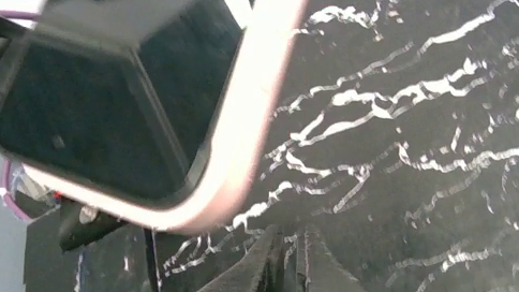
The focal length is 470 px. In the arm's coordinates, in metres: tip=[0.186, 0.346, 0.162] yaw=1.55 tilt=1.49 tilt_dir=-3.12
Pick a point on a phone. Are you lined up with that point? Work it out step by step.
Phone: at (144, 147)
Spot straight below the gripper: (289, 234)
Gap right in the picture ~ -0.004 m
Gap up in the picture ~ -0.011 m, ignoring height (the point only appears above the landing spot because of the viewpoint)
Picture right, in the arm's axes = (cos(yaw), sin(yaw)) = (cos(1.55), sin(1.55)) = (0.021, 1.000)
Picture up, in the arm's axes = (-sin(yaw), cos(yaw)) = (-1.000, 0.021)
Move = gap right * picture right + gap up * picture up = -0.004 * (0.021, 1.000) + (-0.011) * (-1.000, 0.021) = (0.011, -0.004) m
New position = tip + move = (0.186, 0.346) + (0.011, -0.004) = (0.197, 0.342) m
Length of the move = sqrt(0.011**2 + (-0.004)**2) = 0.012 m
Lined up (within 0.02 m)? 0.012 < 0.02, so yes
